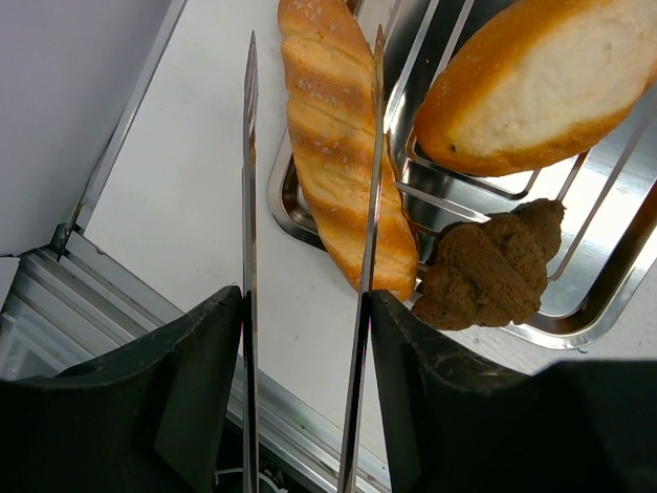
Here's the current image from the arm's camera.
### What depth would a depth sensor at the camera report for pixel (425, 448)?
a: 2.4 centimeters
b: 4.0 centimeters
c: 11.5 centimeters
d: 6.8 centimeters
d

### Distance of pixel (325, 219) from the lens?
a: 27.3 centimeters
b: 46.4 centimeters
a

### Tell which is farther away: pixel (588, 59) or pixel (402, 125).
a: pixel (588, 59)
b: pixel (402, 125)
b

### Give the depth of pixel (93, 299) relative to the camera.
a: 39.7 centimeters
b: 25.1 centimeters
a

